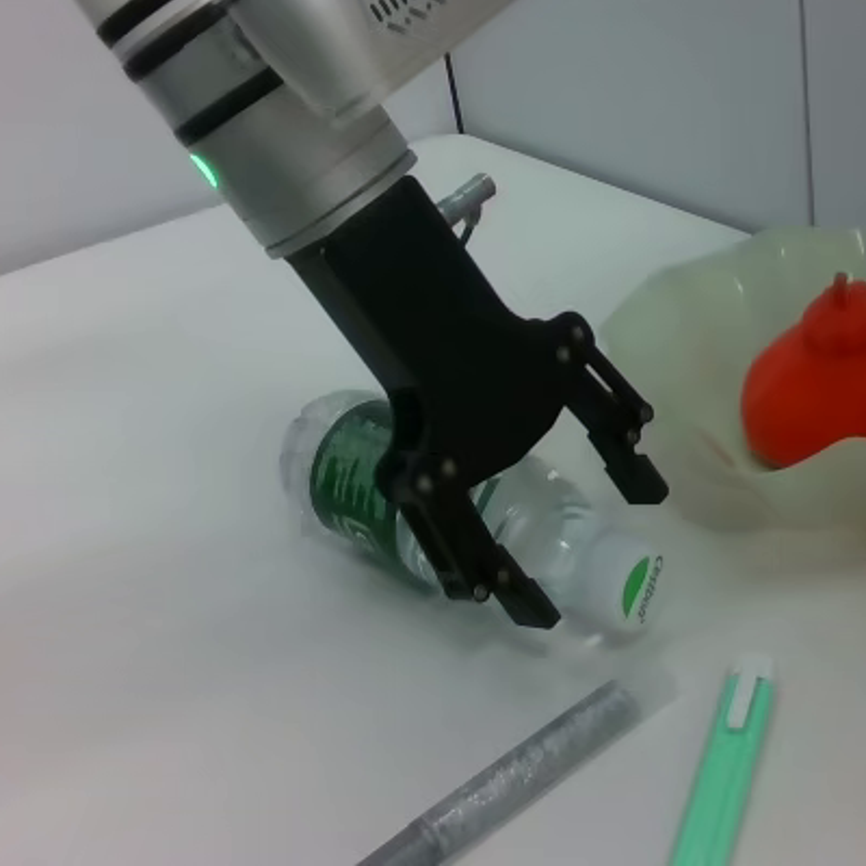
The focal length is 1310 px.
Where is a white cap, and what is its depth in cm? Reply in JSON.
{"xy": [618, 574], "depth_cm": 44.4}
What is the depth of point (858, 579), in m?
0.48
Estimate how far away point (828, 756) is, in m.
0.41
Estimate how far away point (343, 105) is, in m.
0.33
